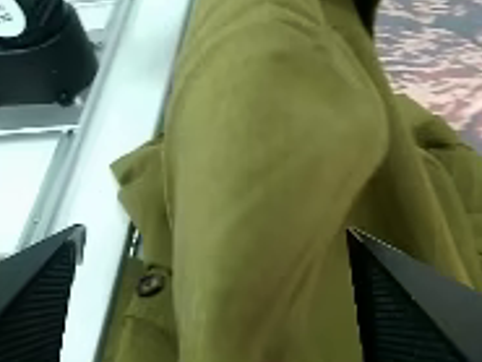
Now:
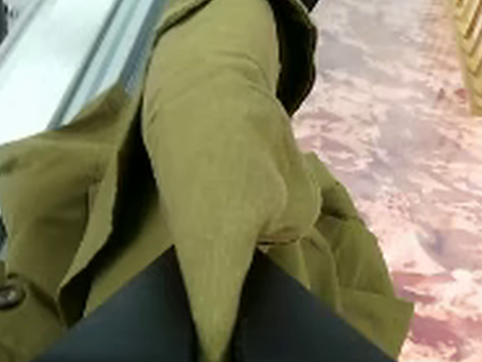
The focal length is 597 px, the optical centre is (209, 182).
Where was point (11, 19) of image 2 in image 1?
[99, 51]
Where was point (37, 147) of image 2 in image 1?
[147, 153]
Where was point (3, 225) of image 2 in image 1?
[135, 227]
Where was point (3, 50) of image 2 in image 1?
[100, 80]
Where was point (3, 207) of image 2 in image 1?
[131, 212]
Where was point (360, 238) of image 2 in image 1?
[471, 163]
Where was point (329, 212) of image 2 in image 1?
[434, 144]
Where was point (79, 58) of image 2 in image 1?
[165, 69]
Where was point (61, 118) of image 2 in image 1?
[161, 126]
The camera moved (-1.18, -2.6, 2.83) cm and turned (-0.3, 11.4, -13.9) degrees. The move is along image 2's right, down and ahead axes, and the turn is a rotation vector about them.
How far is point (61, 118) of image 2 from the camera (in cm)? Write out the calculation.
Match in image 1: (161, 126)
Lens distortion: small
Corrected for the turn = (161, 126) rotated by (0.3, -11.4, 13.9) degrees = (55, 96)
Disparity in y = 96 - 118 = -22 px
Pixels from centre = 96 - 182 = -86 px
Depth = (focal length * move down - pixels from centre * move ahead) / disparity = (597 * (-2.6) - (-86) * 2.83) / (-22) = (-1552.2 - (-243.38)) / (-22) = -1308.82 / (-22) = 59.5 cm
